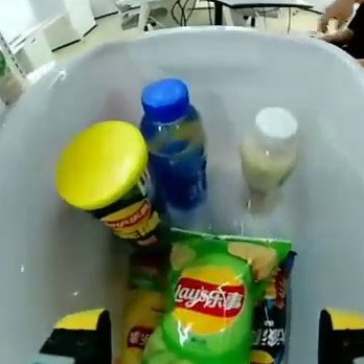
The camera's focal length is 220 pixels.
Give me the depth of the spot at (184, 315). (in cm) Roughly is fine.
16 cm
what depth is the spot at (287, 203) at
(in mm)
308 mm
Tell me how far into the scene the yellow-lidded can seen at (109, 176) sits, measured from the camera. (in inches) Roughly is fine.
5 in
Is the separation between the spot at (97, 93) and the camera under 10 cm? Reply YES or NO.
NO
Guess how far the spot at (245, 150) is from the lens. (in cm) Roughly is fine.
22 cm
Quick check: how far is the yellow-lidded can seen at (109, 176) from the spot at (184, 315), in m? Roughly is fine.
0.12 m
